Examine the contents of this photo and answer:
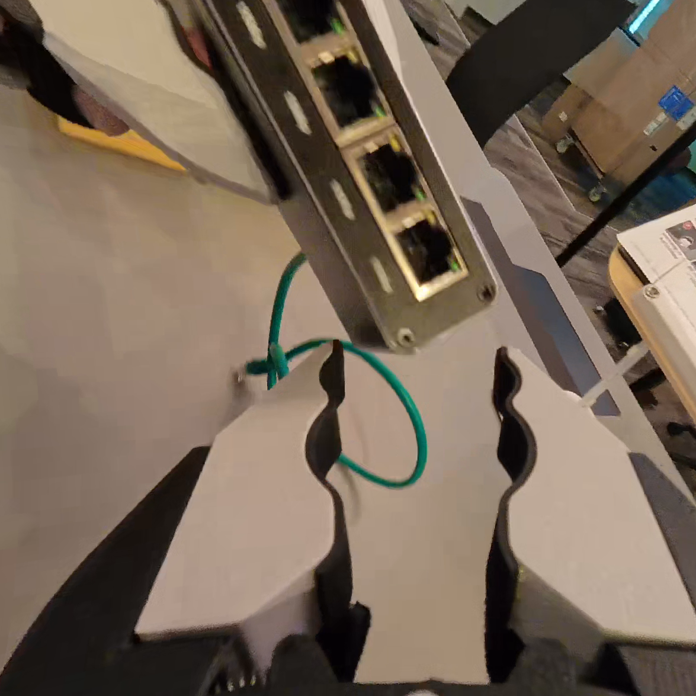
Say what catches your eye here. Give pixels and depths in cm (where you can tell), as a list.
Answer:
- thin green cord (420, 433)
- counter (5, 319): 31.2 cm
- black switch (343, 122): 10.1 cm

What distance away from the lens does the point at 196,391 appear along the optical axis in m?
0.333

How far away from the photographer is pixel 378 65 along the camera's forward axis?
0.101 meters

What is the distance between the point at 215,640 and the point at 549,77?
139.1 centimetres

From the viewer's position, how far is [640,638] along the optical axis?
53 millimetres

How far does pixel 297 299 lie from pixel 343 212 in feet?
1.098

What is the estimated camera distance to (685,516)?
0.068 m

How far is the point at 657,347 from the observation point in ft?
1.179

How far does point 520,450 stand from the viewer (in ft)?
0.307

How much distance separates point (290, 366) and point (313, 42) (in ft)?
0.966

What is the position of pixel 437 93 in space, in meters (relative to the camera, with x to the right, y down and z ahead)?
(0.187, -0.497, 0.986)

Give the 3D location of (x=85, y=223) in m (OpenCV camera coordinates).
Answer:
(-0.181, -0.084, 0.383)

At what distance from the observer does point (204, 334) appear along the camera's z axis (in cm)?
36.6

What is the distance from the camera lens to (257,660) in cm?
6.3

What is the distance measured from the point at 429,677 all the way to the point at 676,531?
27.4 centimetres
